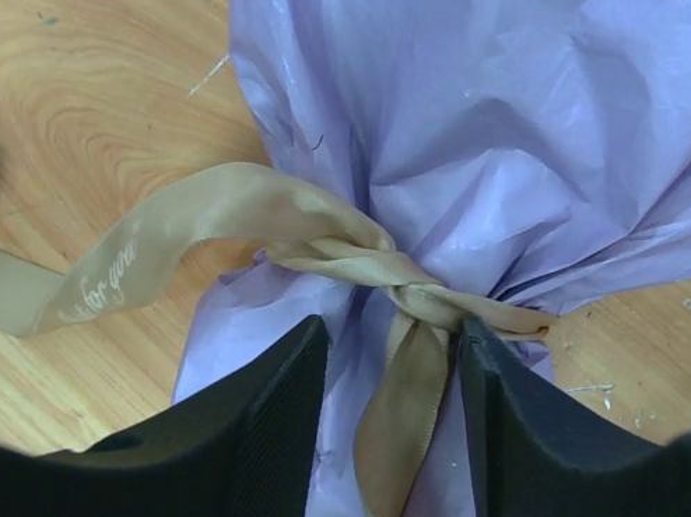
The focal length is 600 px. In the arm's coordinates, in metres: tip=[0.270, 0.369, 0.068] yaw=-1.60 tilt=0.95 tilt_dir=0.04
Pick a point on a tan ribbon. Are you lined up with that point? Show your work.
Tan ribbon: pixel (209, 208)
Where the gripper would land if it went straight down: (394, 332)
Gap right in the image ≈ -0.040 m
Gap up in the image ≈ 0.028 m
Image right, in the arm's axes = (cos(yaw), sin(yaw)) = (cos(-1.60), sin(-1.60)) = (-0.029, -1.000)
Image up, in the arm's axes = (-sin(yaw), cos(yaw)) = (1.000, -0.029)
Move = gap right × image right + gap up × image up = -0.040 × (-0.029, -1.000) + 0.028 × (1.000, -0.029) = (0.029, 0.039) m
Target = tip + move = (0.270, 0.369) + (0.029, 0.039) = (0.299, 0.408) m
Length of the move = √(0.029² + 0.039²) = 0.049 m
Lined up (within 0.02 m)? 0.049 ≥ 0.02, so no
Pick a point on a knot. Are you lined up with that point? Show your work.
Knot: pixel (425, 299)
Where the gripper would land if it went straight down: (394, 332)
Gap right in the image ≈ 0.008 m
Gap up in the image ≈ 0.008 m
Image right, in the arm's axes = (cos(yaw), sin(yaw)) = (cos(-1.60), sin(-1.60)) = (-0.029, -1.000)
Image up, in the arm's axes = (-sin(yaw), cos(yaw)) = (1.000, -0.029)
Move = gap right × image right + gap up × image up = 0.008 × (-0.029, -1.000) + 0.008 × (1.000, -0.029) = (0.008, -0.008) m
Target = tip + move = (0.270, 0.369) + (0.008, -0.008) = (0.278, 0.361) m
Length of the move = √(0.008² + (-0.008)²) = 0.011 m
Lined up (within 0.02 m)? 0.011 < 0.02, so yes
